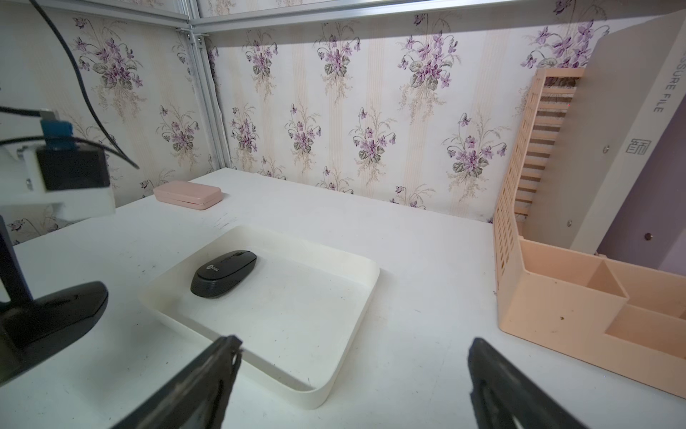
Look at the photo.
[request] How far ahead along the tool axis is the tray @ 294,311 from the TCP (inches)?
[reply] 6.7 in.
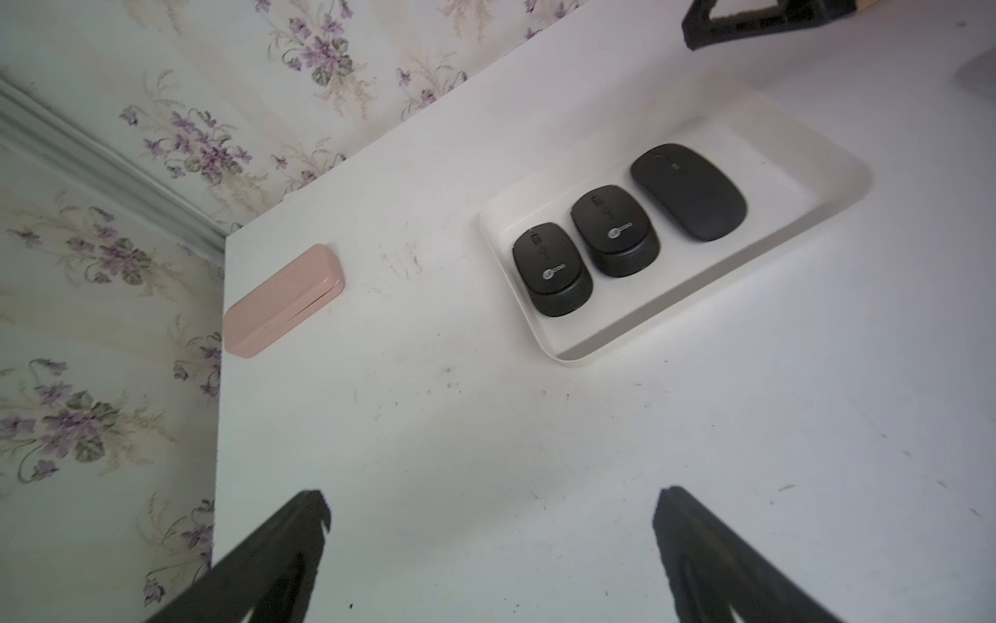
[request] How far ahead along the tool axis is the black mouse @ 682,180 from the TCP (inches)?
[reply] 10.6 in.
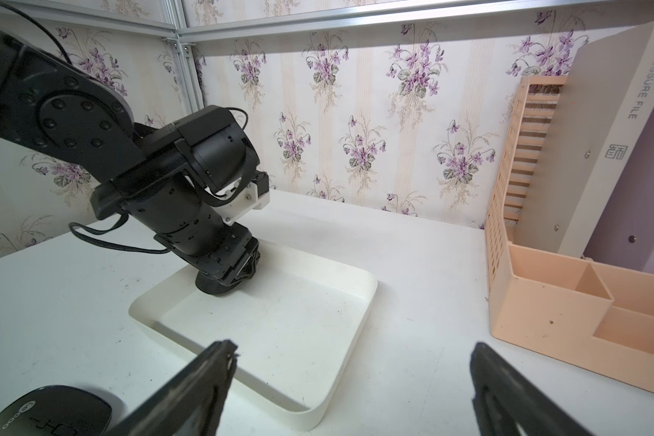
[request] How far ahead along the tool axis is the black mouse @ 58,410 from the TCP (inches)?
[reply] 2.4 in.
